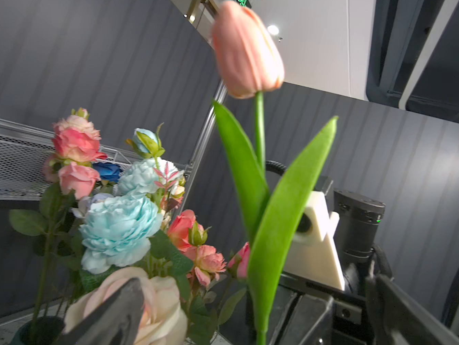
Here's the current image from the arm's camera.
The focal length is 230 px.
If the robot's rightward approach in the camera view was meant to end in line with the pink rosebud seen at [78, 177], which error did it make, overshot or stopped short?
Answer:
overshot
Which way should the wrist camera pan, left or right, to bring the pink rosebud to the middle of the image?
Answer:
left
